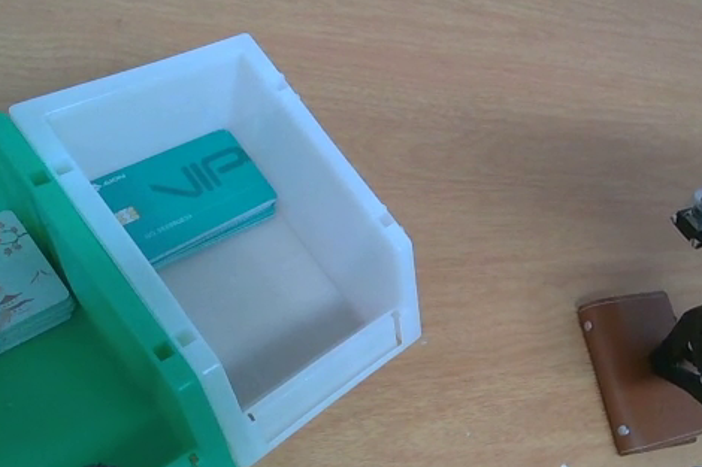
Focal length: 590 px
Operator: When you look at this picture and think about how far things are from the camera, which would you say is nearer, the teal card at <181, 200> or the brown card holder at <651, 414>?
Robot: It looks like the teal card is nearer.
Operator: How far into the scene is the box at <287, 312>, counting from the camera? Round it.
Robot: It's 34 cm away.
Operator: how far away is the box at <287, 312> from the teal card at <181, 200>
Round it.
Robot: About 8 cm apart.
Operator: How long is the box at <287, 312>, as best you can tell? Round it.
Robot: close to 18 cm
